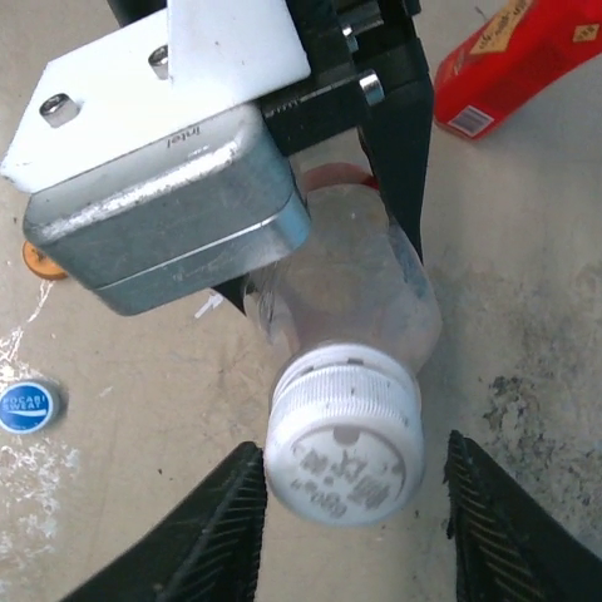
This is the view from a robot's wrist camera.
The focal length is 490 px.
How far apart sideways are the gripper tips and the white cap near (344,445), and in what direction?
0.1 inches left
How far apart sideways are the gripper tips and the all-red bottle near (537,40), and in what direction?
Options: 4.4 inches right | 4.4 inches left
4.4 inches right
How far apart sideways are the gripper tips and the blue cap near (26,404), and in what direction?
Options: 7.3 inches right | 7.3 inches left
7.3 inches left
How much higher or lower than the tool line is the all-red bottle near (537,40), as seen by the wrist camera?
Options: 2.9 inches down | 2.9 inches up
2.9 inches up
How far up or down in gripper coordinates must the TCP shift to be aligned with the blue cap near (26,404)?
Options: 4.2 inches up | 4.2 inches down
4.2 inches down
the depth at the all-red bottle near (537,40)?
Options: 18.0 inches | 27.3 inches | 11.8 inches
11.8 inches
